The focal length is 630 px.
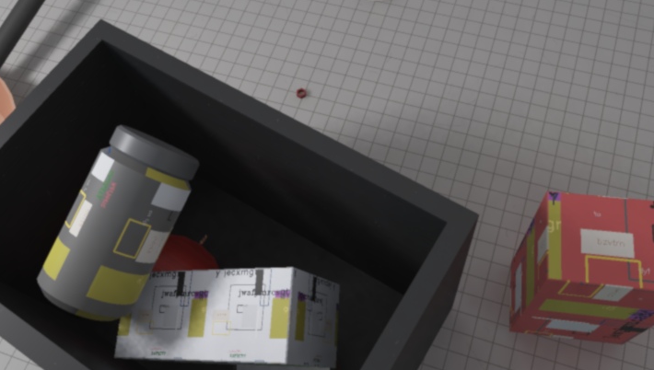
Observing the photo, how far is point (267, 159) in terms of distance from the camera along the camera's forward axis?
0.460 m

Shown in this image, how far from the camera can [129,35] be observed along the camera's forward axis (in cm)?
44.6

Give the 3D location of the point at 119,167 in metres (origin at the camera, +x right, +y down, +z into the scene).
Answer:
(-0.128, -0.011, 0.394)

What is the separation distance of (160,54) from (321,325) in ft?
0.711

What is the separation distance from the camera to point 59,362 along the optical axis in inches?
13.88

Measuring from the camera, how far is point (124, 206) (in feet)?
1.291

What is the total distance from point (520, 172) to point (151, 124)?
1.140ft

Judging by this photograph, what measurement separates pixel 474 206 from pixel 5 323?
403 mm

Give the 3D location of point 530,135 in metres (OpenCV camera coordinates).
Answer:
(0.204, -0.049, 0.623)

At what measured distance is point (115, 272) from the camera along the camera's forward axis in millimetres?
399

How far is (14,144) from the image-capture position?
1.394 ft

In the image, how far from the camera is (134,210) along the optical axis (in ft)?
1.296

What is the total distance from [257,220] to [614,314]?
32.6cm

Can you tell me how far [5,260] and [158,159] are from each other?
0.542 feet

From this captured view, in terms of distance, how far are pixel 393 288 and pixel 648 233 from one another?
22.8 cm

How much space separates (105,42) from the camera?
1.472 ft

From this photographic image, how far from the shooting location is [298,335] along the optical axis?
403 millimetres

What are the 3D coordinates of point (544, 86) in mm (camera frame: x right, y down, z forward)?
(227, -102, 644)
